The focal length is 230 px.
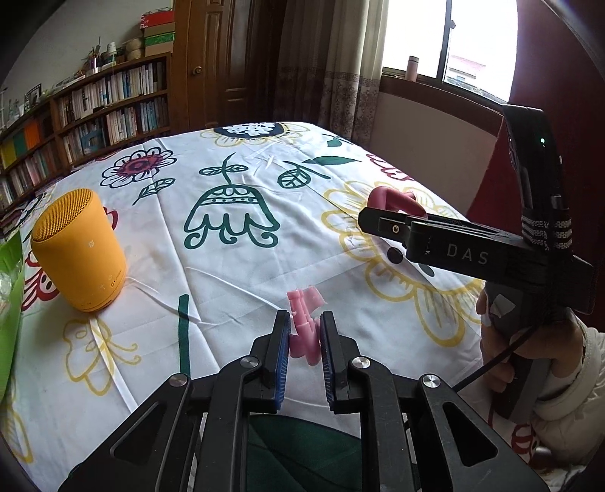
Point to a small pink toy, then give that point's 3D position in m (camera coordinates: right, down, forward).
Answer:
[304, 326], at (0.001, 0.034, 0.110)

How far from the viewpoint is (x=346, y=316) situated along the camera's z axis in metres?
0.165

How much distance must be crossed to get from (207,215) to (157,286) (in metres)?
0.097

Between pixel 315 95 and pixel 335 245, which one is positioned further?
pixel 315 95

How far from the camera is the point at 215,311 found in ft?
0.505

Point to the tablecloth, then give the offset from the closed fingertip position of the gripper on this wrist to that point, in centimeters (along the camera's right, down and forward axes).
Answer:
(235, 273), offset (-5.4, -2.2, 4.9)

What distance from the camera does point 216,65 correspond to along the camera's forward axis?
3.774 feet

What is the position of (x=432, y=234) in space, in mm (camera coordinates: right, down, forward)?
(60, -10, 96)

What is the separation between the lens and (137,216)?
21.2 cm

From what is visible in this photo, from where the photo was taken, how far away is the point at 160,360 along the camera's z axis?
0.121 meters

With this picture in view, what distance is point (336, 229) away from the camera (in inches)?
9.19

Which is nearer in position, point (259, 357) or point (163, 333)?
point (259, 357)

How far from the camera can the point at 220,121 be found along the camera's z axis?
1467 millimetres

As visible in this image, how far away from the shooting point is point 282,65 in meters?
1.227

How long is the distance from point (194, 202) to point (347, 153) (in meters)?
0.291

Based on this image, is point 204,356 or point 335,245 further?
point 335,245

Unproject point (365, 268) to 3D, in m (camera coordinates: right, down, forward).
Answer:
(0.055, 0.011, 0.201)

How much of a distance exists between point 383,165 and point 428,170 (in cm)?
86.0

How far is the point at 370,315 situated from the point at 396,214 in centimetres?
7.7
